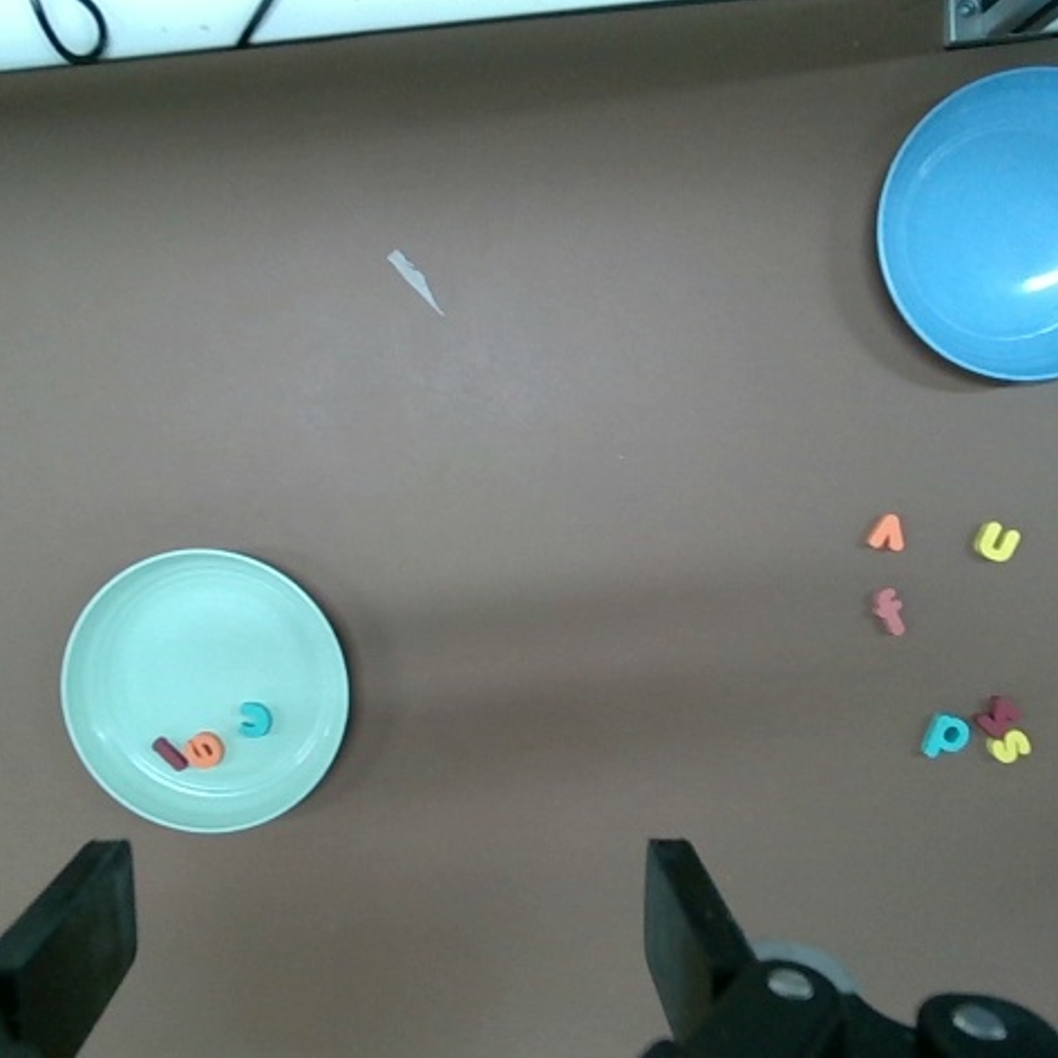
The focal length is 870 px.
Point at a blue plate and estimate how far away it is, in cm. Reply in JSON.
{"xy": [1018, 191], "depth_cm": 56.4}
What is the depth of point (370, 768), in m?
0.616
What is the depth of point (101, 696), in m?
0.606
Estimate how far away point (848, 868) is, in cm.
61.2
